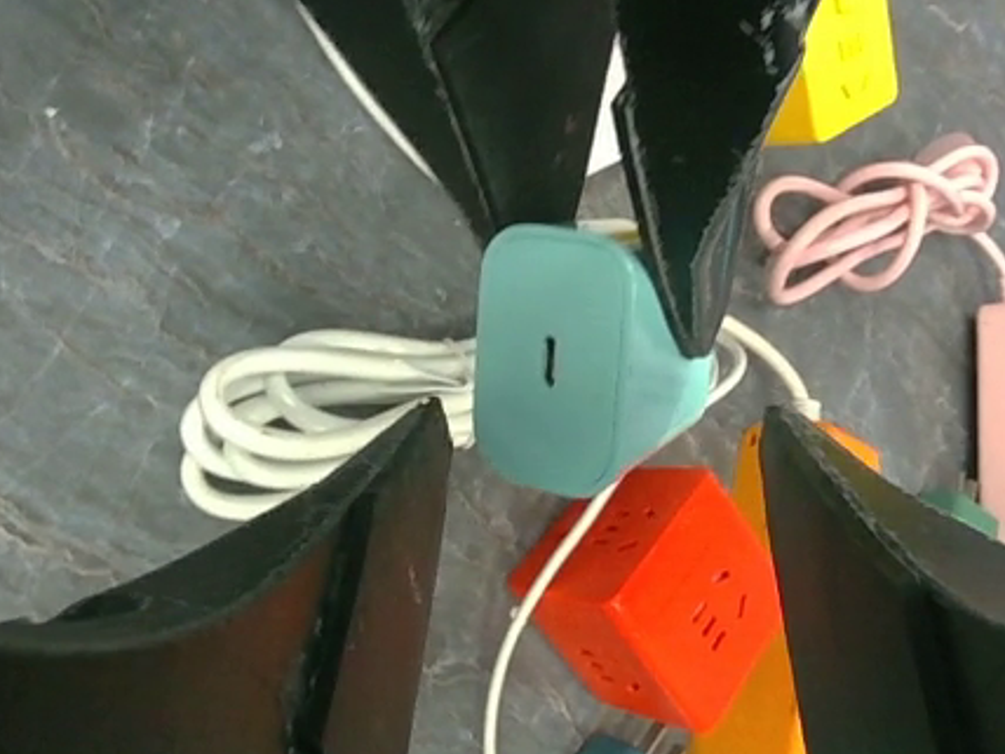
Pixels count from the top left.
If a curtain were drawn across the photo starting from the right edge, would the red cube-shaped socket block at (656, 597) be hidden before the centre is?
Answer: yes
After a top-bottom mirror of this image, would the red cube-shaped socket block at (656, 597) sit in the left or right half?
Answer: right
